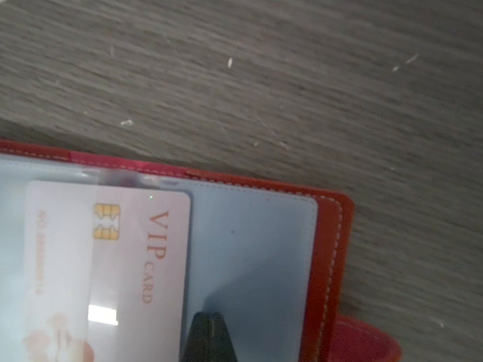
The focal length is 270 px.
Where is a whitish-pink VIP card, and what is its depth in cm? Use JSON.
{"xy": [106, 237], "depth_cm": 8.6}
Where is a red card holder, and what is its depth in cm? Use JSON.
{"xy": [335, 204], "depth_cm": 9.1}
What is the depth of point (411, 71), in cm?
8.8
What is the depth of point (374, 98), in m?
0.09
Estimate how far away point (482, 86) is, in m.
0.09
